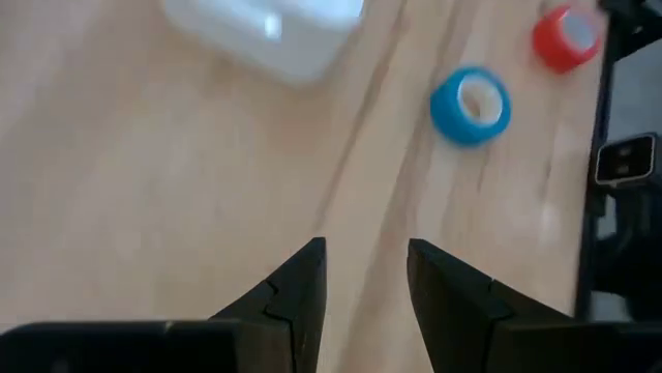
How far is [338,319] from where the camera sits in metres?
0.223

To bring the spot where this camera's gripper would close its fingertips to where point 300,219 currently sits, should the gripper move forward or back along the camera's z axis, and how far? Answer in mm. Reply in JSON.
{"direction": "forward", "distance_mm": 121}

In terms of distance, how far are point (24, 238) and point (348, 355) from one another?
0.658 feet

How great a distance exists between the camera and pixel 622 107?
360 millimetres

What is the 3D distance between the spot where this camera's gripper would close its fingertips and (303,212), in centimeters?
12.6

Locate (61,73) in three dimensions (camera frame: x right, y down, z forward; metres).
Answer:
(-0.168, -0.072, 0.205)

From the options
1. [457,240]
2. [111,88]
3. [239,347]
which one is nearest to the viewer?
[239,347]

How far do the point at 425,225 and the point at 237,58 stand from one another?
18.7cm

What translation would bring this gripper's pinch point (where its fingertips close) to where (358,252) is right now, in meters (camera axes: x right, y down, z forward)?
(0.007, 0.025, 0.128)

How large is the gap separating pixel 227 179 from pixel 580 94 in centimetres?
36.3

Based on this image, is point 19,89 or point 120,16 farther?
point 120,16

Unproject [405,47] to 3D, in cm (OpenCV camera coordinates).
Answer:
(6.3, -12.4, 29.0)

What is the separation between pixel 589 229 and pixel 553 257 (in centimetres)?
5.1

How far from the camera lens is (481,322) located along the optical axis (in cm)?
6.2

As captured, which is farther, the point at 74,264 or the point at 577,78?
the point at 577,78

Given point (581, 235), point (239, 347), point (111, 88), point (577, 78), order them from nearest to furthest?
1. point (239, 347)
2. point (111, 88)
3. point (581, 235)
4. point (577, 78)

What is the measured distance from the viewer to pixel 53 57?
205 millimetres

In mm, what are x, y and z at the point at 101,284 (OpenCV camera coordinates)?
(-131, 53, 188)

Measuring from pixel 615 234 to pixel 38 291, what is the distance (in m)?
0.424

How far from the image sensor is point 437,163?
273 millimetres

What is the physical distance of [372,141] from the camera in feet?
0.853

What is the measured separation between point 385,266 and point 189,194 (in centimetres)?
14.2

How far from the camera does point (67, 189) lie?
0.193m

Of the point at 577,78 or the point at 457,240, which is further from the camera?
the point at 577,78

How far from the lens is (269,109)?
0.241 meters

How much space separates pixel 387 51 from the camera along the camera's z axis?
283 mm

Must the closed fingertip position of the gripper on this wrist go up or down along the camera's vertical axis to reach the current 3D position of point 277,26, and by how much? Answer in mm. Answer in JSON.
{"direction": "up", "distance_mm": 112}
